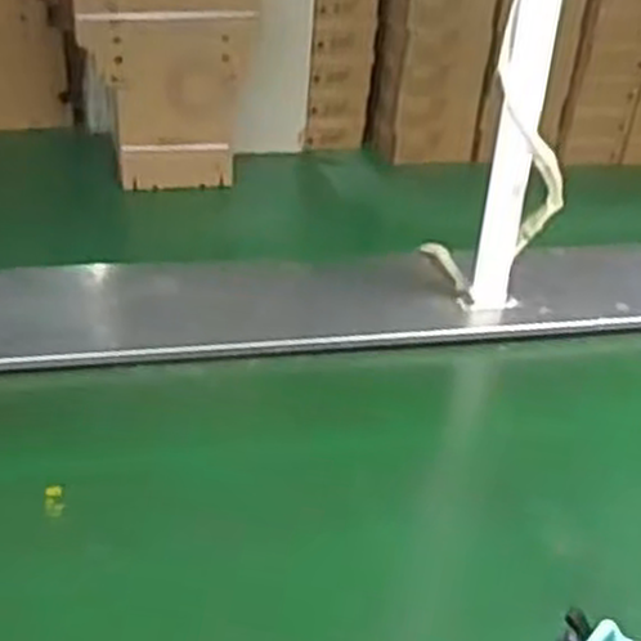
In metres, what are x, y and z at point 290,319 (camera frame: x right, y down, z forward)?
(-0.042, 0.002, 1.365)

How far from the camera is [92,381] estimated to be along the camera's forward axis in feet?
3.56

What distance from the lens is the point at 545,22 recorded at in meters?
1.12

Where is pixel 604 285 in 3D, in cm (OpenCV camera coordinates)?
(43.3, -4.9, 153.5)

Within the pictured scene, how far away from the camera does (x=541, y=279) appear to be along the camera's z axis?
1.51m

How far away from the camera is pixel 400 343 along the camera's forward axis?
1241 millimetres

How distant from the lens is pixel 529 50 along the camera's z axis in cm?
113.2

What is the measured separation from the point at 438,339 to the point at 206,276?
0.32m

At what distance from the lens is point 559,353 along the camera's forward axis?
4.152 feet

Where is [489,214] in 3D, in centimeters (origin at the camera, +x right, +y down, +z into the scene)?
(20.4, -12.4, 122.4)

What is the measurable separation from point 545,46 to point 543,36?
1.1cm

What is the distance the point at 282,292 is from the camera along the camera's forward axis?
136.6 centimetres

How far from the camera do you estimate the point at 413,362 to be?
122.8cm

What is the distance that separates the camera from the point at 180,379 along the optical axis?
1.11 metres
